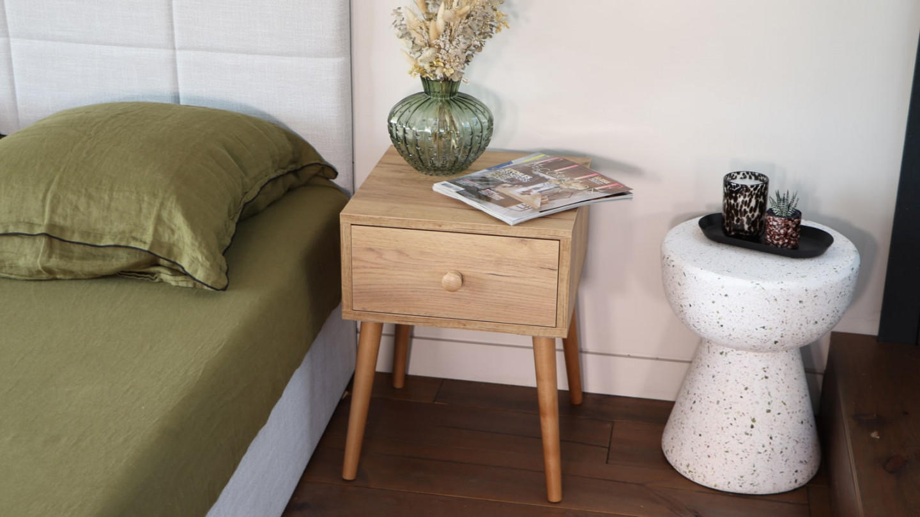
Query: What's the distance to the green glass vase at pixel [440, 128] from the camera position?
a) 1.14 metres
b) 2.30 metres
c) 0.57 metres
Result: b) 2.30 metres
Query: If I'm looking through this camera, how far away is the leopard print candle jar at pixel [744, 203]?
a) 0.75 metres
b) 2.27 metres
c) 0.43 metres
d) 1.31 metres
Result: b) 2.27 metres
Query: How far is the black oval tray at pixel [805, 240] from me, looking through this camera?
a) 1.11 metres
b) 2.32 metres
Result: b) 2.32 metres
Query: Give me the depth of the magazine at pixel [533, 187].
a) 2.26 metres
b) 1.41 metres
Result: a) 2.26 metres
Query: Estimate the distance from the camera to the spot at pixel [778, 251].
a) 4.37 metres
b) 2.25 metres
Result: b) 2.25 metres
